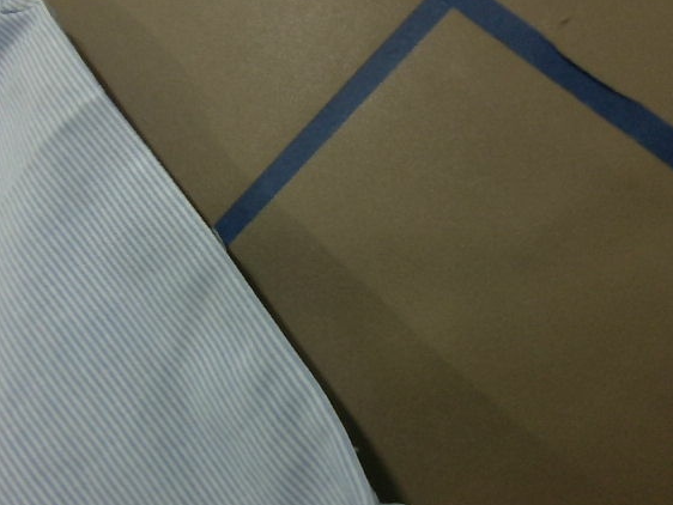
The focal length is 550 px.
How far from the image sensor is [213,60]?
0.218m

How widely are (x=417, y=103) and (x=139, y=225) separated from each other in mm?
110

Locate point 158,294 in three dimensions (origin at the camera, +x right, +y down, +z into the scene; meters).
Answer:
(-0.064, 0.015, 0.197)

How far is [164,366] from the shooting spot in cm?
19.0

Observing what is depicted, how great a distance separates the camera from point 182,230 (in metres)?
0.200

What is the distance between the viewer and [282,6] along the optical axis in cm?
21.3

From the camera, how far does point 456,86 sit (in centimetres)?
18.8

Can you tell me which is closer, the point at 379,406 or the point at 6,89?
the point at 379,406

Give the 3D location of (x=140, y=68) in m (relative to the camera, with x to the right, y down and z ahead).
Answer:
(-0.081, -0.076, 0.228)

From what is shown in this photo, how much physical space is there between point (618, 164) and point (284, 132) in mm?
111

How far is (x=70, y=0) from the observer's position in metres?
0.246

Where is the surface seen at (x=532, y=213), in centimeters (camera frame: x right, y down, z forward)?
(6.1, -1.2, 17.4)

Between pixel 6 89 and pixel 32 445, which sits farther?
pixel 6 89

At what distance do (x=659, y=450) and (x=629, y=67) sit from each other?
0.113 meters

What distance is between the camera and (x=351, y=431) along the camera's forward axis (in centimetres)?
17.9

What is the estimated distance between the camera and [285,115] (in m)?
0.205

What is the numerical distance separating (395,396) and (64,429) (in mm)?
113

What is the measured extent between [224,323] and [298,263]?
33mm

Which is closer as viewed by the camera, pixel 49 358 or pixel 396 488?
pixel 396 488

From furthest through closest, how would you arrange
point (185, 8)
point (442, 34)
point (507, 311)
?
1. point (185, 8)
2. point (442, 34)
3. point (507, 311)

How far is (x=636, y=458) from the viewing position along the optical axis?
0.511 feet

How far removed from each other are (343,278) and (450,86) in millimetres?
74

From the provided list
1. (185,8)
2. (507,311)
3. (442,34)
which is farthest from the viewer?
(185,8)
